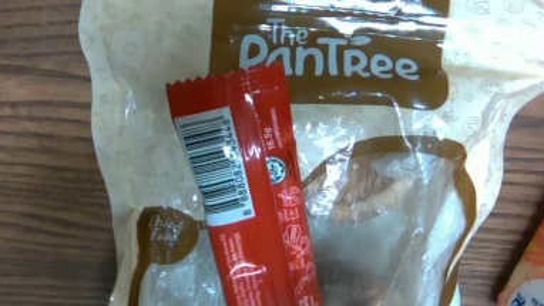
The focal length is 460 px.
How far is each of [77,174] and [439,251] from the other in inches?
5.07

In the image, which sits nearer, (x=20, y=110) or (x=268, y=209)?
(x=268, y=209)

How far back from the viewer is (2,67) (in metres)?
0.155

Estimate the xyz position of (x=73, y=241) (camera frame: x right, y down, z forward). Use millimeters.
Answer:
(-75, 33, 168)

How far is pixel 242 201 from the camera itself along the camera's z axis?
13.3 cm

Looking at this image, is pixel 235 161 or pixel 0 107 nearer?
pixel 235 161

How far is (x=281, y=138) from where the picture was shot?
5.28 inches

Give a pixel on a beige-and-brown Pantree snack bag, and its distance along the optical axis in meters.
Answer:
[355,77], 0.137 meters

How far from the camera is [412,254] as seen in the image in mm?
152

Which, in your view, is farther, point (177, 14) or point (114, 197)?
point (114, 197)

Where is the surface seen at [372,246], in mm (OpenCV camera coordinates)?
(32, 30, 149)

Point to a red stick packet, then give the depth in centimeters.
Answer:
[261,262], 13.5 centimeters

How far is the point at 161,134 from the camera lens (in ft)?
0.479

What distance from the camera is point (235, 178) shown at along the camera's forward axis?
0.431 ft

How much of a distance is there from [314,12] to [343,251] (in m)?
0.074

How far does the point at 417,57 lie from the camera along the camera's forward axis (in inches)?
5.52

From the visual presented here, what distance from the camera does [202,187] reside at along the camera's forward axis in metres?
0.131

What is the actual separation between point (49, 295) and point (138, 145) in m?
0.075

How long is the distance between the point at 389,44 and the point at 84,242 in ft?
0.416
